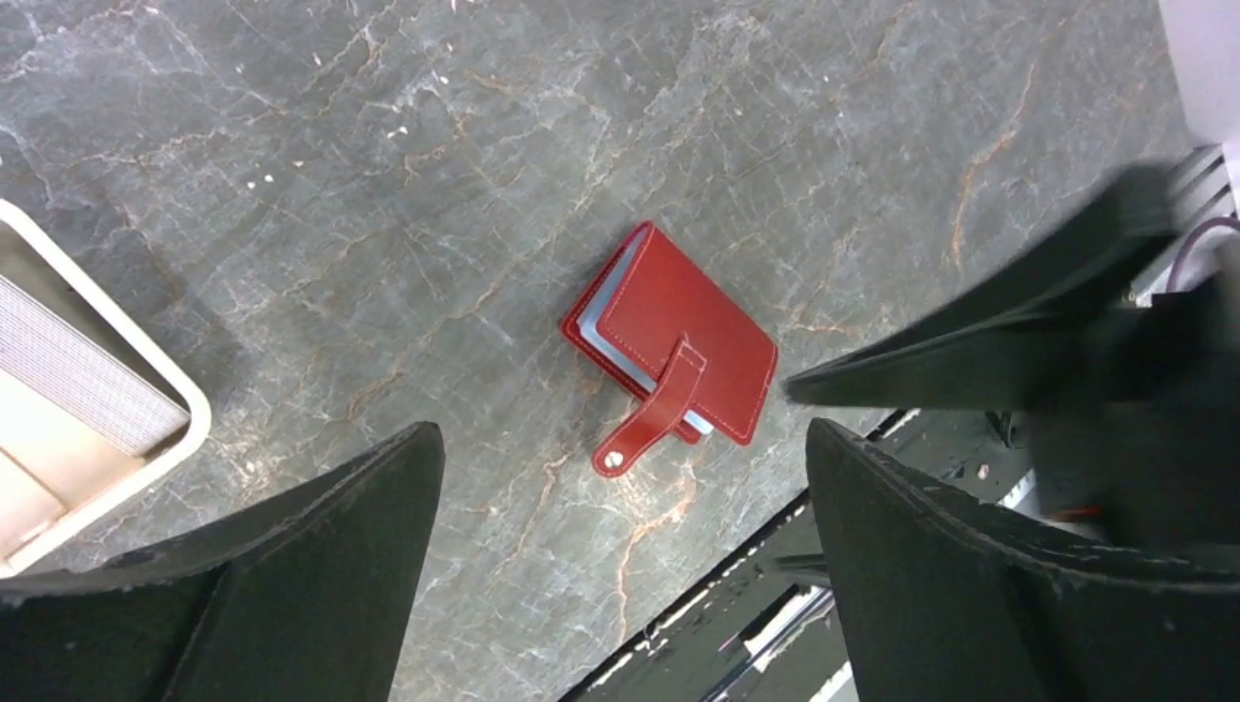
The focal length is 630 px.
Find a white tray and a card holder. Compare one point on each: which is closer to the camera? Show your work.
White tray: pixel (87, 395), depth ≈ 19.9 cm
Card holder: pixel (699, 334), depth ≈ 32.8 cm
Comparison: 19.9 < 32.8
Closer to the camera: white tray
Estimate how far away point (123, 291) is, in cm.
24.6
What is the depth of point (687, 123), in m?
0.35
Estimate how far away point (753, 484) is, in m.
0.38
